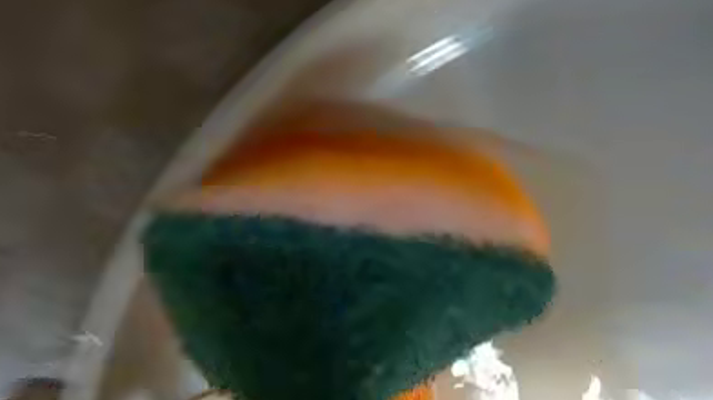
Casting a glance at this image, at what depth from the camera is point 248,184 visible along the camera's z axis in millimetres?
88

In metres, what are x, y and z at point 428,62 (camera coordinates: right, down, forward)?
(0.011, -0.022, 0.095)

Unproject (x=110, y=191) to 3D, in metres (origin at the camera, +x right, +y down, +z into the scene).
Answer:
(-0.039, -0.001, 0.092)

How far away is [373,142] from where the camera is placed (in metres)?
0.094

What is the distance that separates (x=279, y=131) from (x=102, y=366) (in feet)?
0.163

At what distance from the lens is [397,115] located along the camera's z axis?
9.6cm

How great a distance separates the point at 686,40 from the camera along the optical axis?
0.099 metres

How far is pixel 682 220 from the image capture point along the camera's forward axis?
0.107m

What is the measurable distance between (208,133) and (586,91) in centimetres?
6.1

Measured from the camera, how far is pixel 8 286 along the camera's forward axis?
0.306ft

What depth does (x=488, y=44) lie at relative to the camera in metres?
0.095

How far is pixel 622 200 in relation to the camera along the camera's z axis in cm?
10.4

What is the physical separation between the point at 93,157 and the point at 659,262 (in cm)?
9.9

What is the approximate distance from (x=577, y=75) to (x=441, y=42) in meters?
0.023

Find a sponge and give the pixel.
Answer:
[346, 304]
